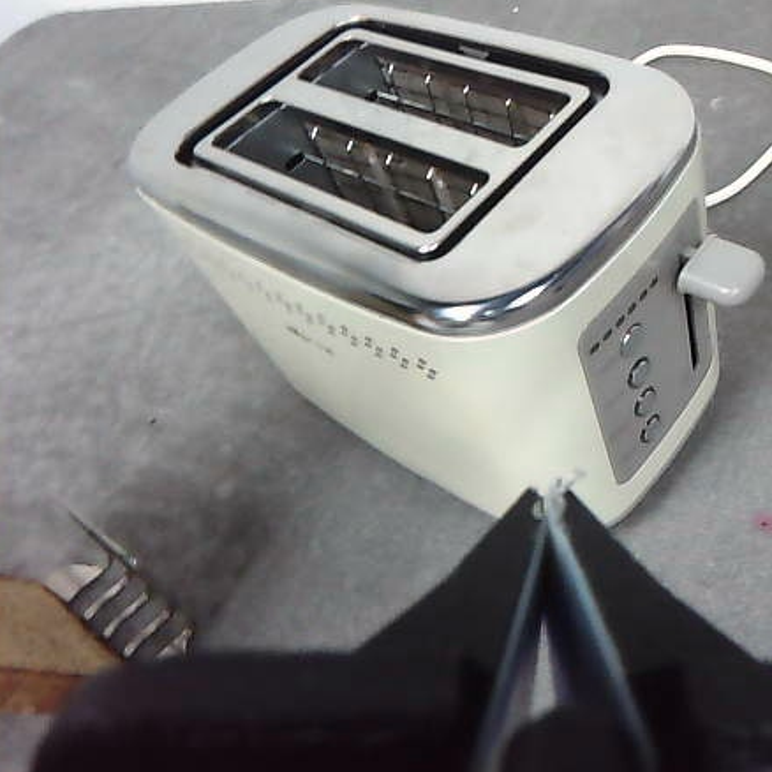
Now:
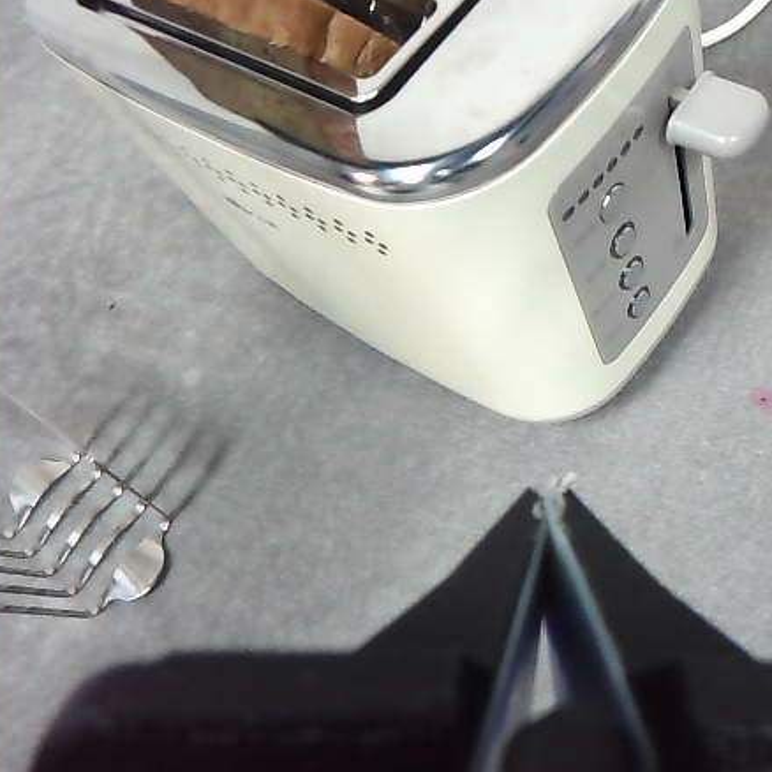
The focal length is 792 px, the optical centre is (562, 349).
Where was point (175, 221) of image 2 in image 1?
[219, 344]
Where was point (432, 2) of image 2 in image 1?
[485, 174]
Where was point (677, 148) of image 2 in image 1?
[686, 296]
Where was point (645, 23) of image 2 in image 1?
[662, 196]
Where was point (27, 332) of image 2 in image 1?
[70, 443]
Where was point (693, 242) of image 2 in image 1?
[699, 377]
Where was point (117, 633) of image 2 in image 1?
hidden
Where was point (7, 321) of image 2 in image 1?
[51, 432]
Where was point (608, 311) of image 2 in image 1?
[624, 435]
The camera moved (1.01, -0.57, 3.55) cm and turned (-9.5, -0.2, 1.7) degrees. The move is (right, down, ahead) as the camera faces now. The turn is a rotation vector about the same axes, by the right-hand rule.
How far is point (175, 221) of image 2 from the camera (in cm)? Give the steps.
Match in image 1: (219, 344)
Lens distortion: small
Without the rotation = (219, 344) rotated by (9.5, 0.2, -1.7) degrees = (216, 222)
Disparity in x = 216 - 175 = 41 px
Pixels from centre = 216 - 562 = -346 px
Depth = (focal length * move right - pixels from centre * move ahead) / disparity = (792 * 1.01 - (-346) * 3.55) / 41 = (799.92 - (-1228.3)) / 41 = 2028.22 / 41 = 49.5 cm
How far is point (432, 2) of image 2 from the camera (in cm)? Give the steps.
Match in image 1: (485, 174)
Lens distortion: small
Without the rotation = (485, 174) rotated by (9.5, 0.2, -1.7) degrees = (476, 32)
Disparity in x = 476 - 432 = 44 px
Pixels from centre = 476 - 562 = -86 px
Depth = (focal length * move right - pixels from centre * move ahead) / disparity = (792 * 1.01 - (-86) * 3.55) / 44 = (799.92 - (-305.3)) / 44 = 1105.22 / 44 = 25.1 cm
